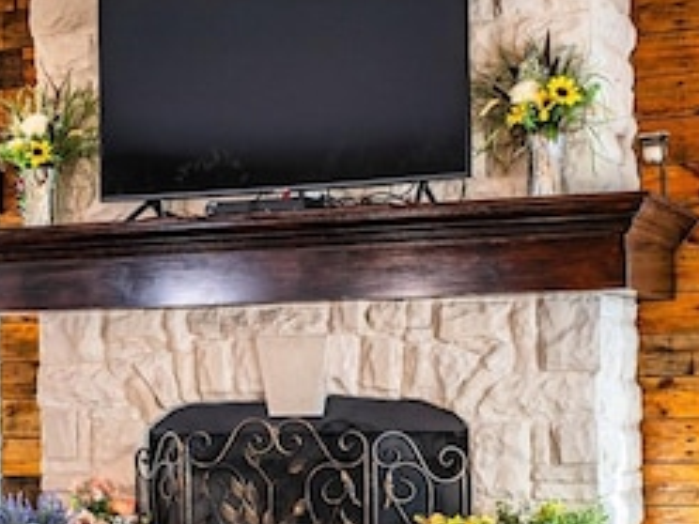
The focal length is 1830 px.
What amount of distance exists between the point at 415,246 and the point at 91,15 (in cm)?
145

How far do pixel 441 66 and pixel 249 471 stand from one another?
1.39m

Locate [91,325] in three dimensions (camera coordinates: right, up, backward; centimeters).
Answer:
(-84, -21, -595)

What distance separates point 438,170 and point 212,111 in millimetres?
794

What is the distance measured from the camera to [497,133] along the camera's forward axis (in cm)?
556

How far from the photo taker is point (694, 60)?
5.90m

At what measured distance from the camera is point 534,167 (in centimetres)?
537

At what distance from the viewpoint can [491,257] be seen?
17.5ft

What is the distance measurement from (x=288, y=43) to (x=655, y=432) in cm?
169

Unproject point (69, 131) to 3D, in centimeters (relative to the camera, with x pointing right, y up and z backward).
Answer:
(-92, 43, -601)

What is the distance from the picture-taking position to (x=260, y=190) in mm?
5801

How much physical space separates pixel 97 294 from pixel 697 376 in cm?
192

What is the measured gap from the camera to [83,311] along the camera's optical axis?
588cm

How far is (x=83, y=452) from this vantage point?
592 cm

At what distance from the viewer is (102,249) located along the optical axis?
577 centimetres

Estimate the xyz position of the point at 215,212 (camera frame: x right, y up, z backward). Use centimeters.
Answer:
(-42, 16, -577)

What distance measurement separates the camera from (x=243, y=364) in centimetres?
572

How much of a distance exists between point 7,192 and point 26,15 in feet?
2.19
